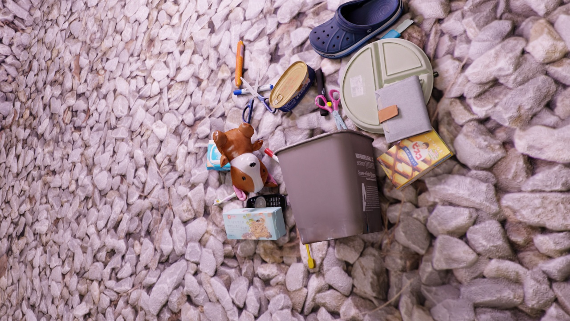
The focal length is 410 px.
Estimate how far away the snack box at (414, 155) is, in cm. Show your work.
Edges: (387, 176), (442, 139)
Real size across the line of sight ~ 14.7 cm
Size in pixels = sqrt((442 - 387)**2 + (176 - 139)**2) = 66 px
Distance from the camera = focal length * real size / size in pixels = 410 * 14.7 / 66 = 91.3 cm
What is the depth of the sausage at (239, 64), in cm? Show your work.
Edges: (240, 40), (238, 88)
Real size across the line of sight ~ 14.9 cm
Size in pixels = sqrt((240 - 238)**2 + (88 - 40)**2) = 48 px
Distance from the camera = focal length * real size / size in pixels = 410 * 14.9 / 48 = 127.3 cm
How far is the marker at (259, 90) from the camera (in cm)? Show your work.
Edges: (233, 93), (273, 86)
Real size across the line of sight ~ 12.3 cm
Size in pixels = sqrt((273 - 233)**2 + (93 - 86)**2) = 41 px
Distance from the camera = focal length * real size / size in pixels = 410 * 12.3 / 41 = 123.0 cm
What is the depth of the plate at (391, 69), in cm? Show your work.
Edges: (344, 111), (426, 55)
Real size across the line of sight ~ 23.7 cm
Size in pixels = sqrt((426 - 344)**2 + (111 - 55)**2) = 99 px
Distance from the camera = focal length * real size / size in pixels = 410 * 23.7 / 99 = 98.2 cm
